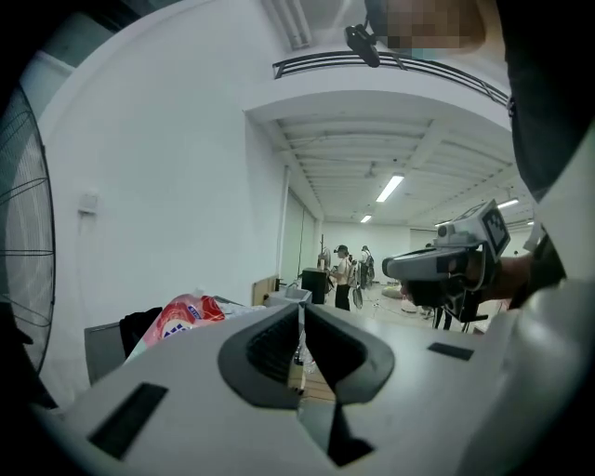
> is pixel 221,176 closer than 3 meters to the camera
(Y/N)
Y
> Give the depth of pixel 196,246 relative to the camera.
0.854 meters
